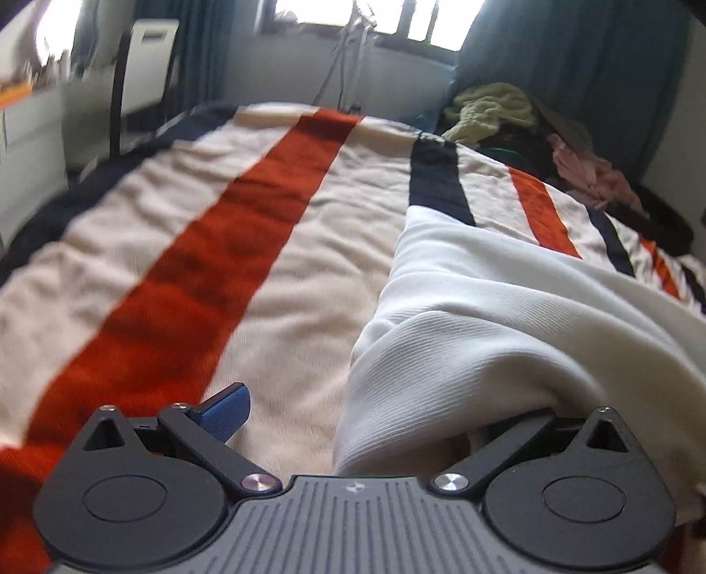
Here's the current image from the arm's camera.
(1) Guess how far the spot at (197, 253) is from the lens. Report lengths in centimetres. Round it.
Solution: 26 centimeters
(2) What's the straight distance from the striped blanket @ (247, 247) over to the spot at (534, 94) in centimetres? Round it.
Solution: 177 centimeters
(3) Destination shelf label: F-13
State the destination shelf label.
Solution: The destination shelf label is F-13.
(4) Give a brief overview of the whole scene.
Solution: A bedroom is seen from just above a bed with a striped cover, with a white cloth lying near the gripper. Behind the bed are a bright window, blue curtains, a chair and a pile of clothes or fabric.
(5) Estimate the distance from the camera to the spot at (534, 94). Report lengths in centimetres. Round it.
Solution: 127 centimeters
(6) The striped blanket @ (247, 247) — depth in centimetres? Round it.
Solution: 28 centimeters
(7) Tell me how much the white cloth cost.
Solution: Can't tell from the photo.
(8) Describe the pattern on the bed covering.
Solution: It has wide red-orange and dark navy stripes on a cream background.
